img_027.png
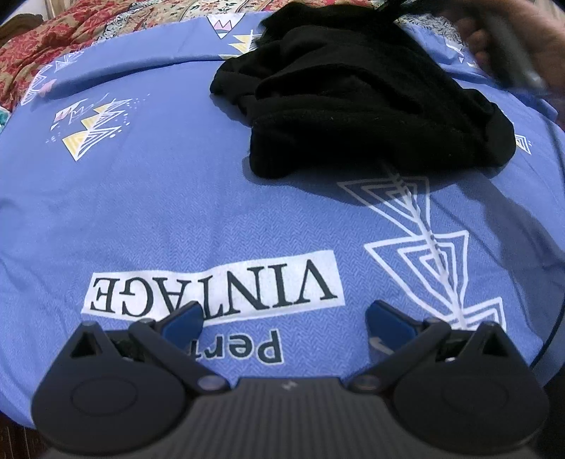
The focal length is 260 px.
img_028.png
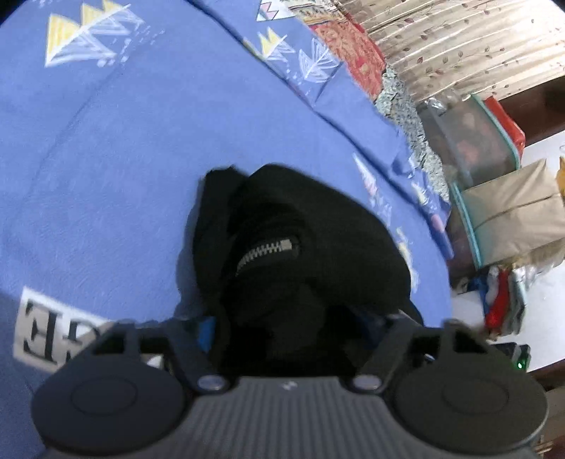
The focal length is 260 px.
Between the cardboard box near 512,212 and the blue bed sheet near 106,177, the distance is one thousand fifty-four millimetres.
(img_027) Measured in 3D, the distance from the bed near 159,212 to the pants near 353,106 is one hundred fifty-six millimetres.
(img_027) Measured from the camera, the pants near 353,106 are one hundred sixty millimetres away.
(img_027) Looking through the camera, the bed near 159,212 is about one hundred seventy-two millimetres away.
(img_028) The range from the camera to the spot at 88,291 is ninety-seven millimetres.
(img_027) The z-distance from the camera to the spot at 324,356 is one hundred twenty-four millimetres.
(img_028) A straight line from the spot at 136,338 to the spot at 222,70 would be two hundred eighty millimetres long.
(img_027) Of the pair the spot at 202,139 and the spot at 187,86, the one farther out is the spot at 187,86.
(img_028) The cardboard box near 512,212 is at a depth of six hundred seventy-three millimetres.
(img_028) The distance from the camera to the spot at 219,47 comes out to two hundred fifty-four millimetres.
